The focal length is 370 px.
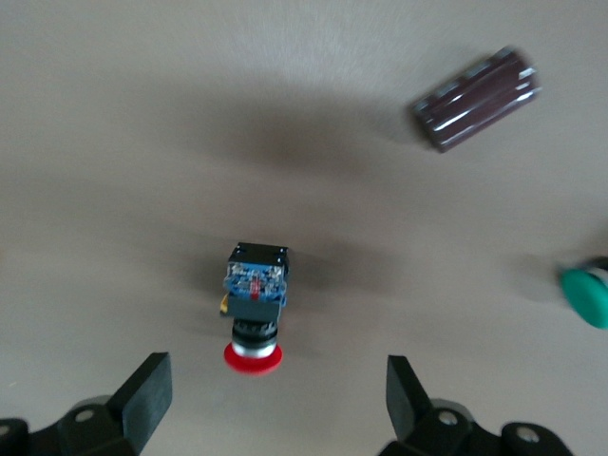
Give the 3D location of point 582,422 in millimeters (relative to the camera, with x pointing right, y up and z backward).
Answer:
(215, -150, -284)

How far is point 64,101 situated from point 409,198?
0.21 m

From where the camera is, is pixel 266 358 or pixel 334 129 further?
pixel 266 358

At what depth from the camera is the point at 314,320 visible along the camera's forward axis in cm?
25.8

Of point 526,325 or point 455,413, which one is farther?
point 526,325

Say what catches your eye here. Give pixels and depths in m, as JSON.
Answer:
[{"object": "green-capped switch", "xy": [584, 295], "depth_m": 0.221}, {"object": "red button", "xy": [255, 304], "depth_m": 0.222}]

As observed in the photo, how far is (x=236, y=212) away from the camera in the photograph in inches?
9.08

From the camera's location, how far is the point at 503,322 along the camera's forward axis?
0.829 feet

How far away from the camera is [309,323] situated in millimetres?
259

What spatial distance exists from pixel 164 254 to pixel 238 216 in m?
0.06

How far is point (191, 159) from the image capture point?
21.9 cm

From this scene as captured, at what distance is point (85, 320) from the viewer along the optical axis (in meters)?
0.27

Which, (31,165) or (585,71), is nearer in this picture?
(585,71)

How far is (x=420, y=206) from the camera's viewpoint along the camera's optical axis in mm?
225

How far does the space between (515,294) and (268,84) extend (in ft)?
0.68

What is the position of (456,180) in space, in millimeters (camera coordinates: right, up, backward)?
(89, 29, -218)

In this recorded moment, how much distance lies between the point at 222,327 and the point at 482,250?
184 mm

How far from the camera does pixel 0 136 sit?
0.713 feet
